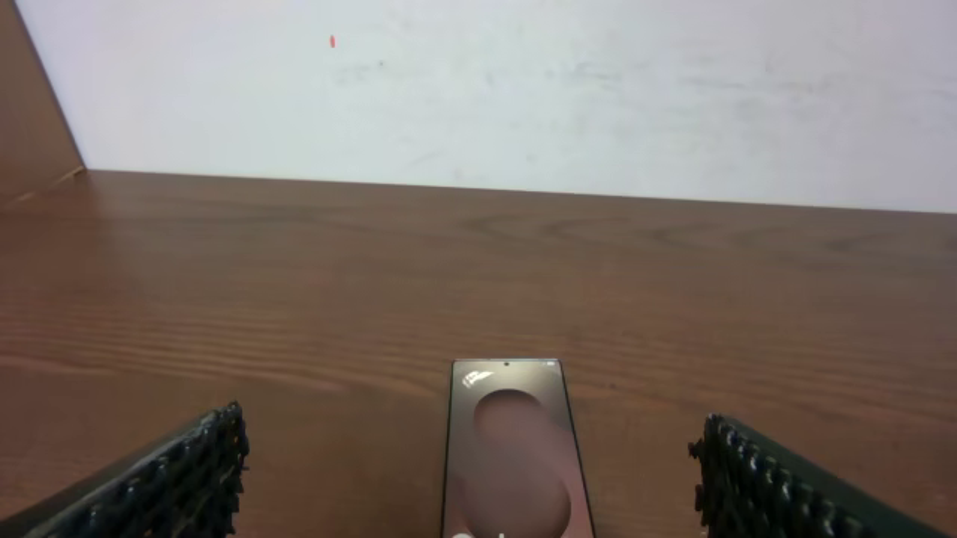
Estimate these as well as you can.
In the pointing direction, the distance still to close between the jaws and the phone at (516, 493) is 0.113 meters.
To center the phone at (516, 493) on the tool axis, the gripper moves 0.019 meters to the right and 0.154 meters down.
